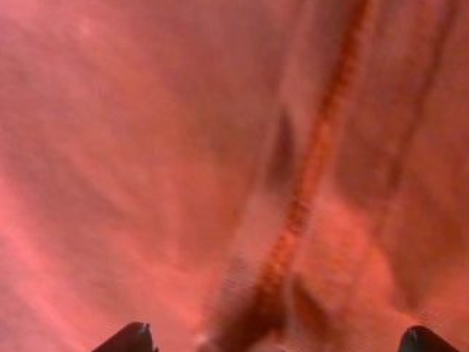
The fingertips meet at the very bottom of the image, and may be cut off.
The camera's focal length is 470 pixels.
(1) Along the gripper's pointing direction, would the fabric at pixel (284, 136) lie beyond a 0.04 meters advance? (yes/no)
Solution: no
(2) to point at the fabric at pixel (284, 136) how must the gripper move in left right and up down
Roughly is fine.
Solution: 0.00 meters to the right and 0.04 meters up
